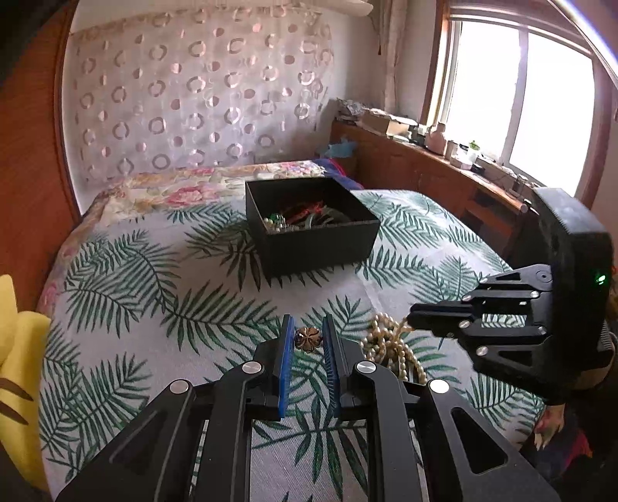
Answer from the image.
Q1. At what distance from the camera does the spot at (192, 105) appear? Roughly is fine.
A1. About 143 centimetres from the camera.

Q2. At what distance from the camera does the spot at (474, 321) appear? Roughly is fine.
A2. About 14 centimetres from the camera.

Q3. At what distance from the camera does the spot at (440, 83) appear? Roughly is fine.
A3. About 136 centimetres from the camera.

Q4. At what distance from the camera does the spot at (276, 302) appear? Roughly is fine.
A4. About 22 centimetres from the camera.

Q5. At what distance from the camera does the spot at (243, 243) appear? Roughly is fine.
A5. About 29 centimetres from the camera.

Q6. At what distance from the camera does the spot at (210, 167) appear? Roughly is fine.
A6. About 185 centimetres from the camera.

